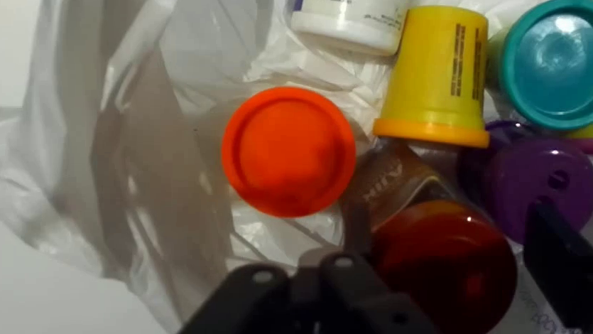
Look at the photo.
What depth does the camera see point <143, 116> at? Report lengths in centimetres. Roughly 17.7 cm.
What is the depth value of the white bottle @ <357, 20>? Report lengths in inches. 7.7 in from the camera.
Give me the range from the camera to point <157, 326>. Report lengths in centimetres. It's about 27.7 cm away.
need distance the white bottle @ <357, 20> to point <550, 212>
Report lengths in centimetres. Looks like 9.9 cm.
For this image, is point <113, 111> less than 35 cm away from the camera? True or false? true
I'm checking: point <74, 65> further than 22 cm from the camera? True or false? false
